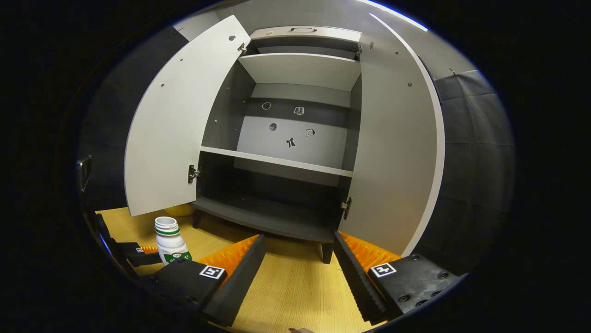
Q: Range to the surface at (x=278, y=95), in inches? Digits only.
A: 23.9
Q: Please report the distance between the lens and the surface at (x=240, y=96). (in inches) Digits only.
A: 21.1
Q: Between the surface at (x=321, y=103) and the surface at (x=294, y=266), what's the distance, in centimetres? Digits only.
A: 72.1
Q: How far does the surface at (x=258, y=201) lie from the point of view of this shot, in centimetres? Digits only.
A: 59.2
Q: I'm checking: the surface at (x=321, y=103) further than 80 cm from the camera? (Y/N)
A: N
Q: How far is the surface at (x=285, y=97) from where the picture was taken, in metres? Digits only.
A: 0.604
